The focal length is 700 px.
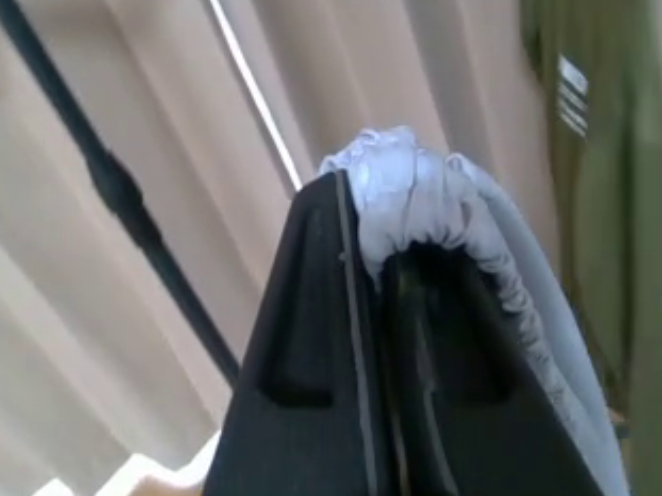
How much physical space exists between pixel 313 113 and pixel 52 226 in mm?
373

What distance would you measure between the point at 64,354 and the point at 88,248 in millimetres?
227

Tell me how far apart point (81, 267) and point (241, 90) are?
350mm

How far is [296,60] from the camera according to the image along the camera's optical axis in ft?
2.59

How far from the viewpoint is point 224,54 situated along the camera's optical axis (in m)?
0.77

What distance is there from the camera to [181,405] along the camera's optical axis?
120.9 centimetres

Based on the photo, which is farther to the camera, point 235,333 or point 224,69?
point 235,333

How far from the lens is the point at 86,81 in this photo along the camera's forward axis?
2.463 feet

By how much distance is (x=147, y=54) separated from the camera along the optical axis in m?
0.75

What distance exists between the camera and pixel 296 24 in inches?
29.66

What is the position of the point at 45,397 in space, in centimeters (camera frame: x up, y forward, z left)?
(-24.4, 112.2, 46.8)

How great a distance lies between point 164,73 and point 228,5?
11.1cm

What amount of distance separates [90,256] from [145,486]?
0.59 m

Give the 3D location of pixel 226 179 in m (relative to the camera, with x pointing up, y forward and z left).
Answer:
(0.089, 0.896, 0.137)

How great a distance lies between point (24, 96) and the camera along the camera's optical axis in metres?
0.76

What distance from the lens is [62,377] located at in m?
1.10

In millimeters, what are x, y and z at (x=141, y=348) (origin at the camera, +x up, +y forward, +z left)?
(-158, 1094, 302)

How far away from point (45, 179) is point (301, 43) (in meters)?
0.36

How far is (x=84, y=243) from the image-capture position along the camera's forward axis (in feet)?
3.02
